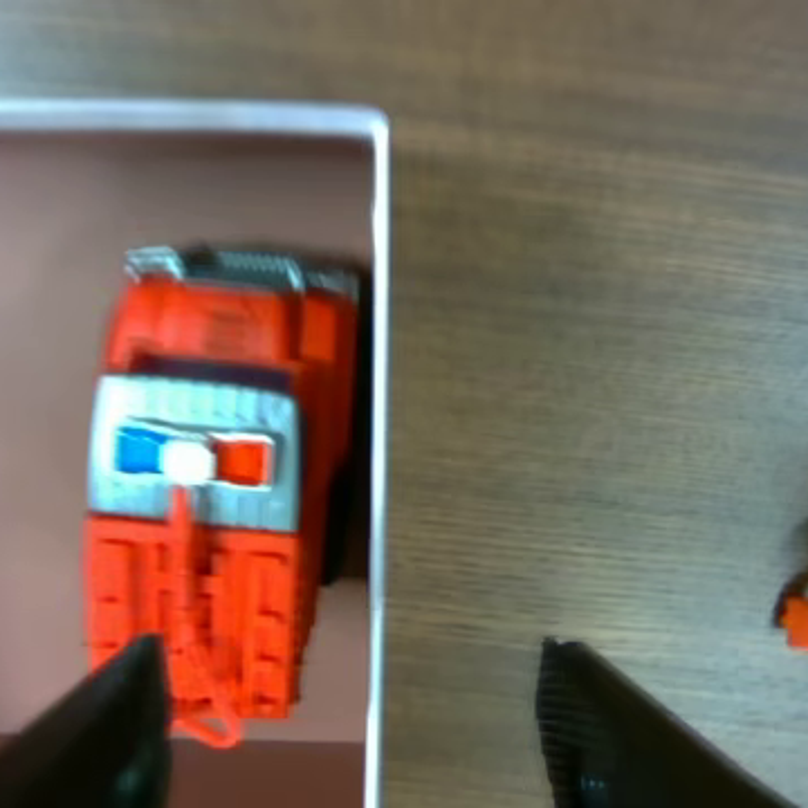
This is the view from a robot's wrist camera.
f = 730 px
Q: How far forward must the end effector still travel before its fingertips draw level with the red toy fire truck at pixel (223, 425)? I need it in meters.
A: 0.053 meters
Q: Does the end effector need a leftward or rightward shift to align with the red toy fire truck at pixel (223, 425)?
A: Left
